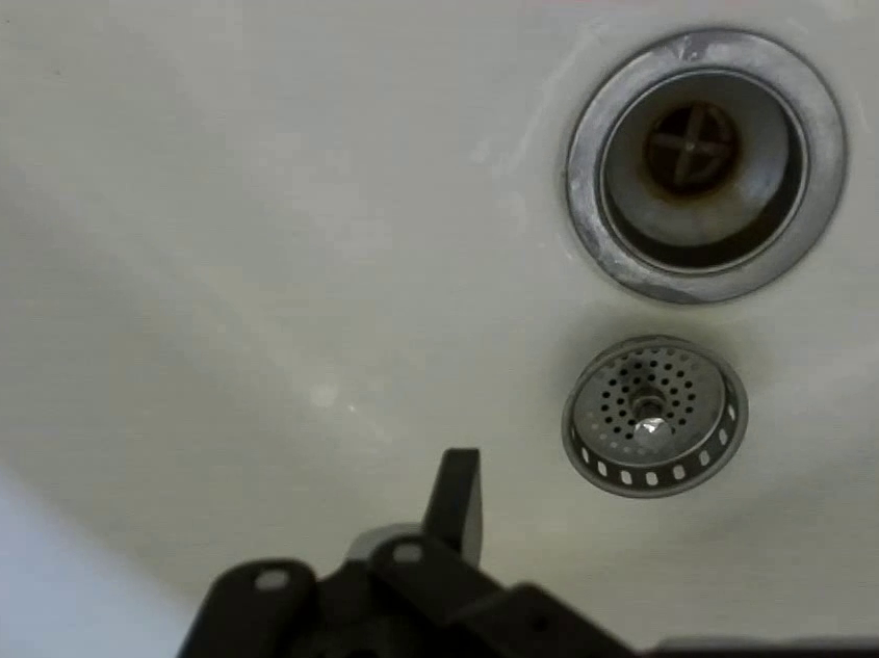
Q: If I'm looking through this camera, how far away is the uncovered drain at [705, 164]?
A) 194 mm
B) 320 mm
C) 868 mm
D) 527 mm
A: B
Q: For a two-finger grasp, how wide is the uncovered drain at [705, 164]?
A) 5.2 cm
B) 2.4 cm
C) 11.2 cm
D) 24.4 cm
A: C
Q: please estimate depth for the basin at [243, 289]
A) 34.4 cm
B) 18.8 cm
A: A
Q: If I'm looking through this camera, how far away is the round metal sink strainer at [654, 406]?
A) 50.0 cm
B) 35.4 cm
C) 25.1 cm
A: B
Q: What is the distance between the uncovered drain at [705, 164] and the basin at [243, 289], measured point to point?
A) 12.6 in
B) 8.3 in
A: B
